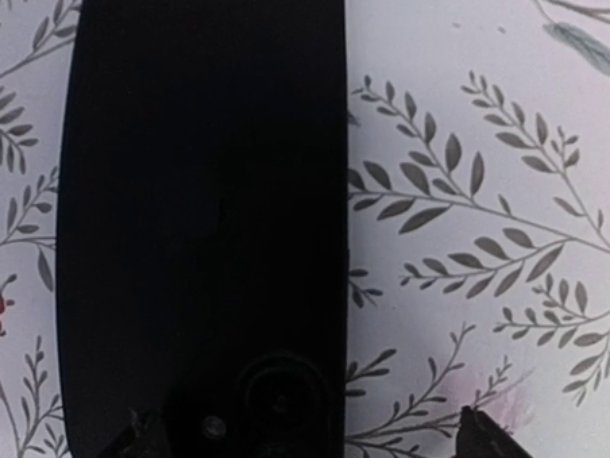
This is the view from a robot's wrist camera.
depth from camera for the spot at pixel x=335, y=316
Give it in mm. Return JSON.
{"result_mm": 99}
In this picture, how far from the camera is the spot at pixel x=199, y=147, in mm? Return JSON.
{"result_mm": 102}
depth from camera for the spot at pixel x=435, y=72
Give it in mm. Return JSON.
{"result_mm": 104}
